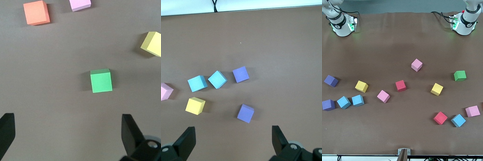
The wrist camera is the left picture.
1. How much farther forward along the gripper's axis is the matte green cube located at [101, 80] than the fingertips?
40 centimeters
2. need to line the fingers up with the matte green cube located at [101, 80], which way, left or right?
Right
